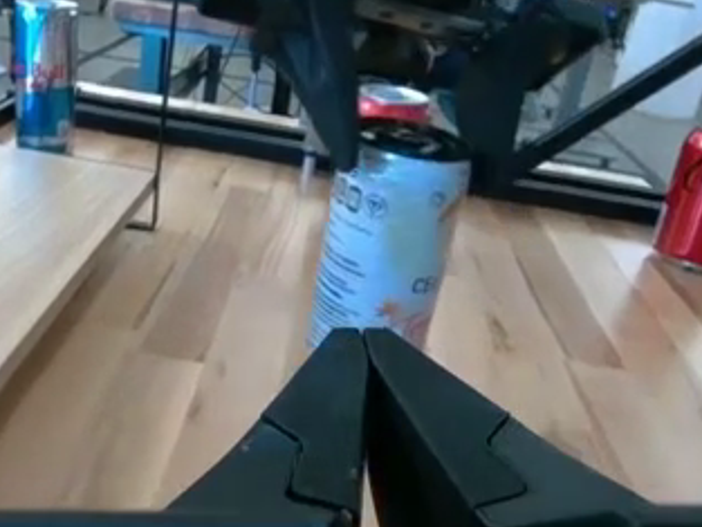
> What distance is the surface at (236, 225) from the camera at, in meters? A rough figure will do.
0.60 meters
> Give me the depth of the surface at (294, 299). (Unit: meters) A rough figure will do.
0.50 meters
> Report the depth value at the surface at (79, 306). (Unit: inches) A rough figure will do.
17 inches
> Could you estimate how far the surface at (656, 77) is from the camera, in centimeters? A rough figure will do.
72 centimeters
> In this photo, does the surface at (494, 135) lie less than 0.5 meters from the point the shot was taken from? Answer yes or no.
Yes
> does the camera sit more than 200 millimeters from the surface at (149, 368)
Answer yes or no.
Yes
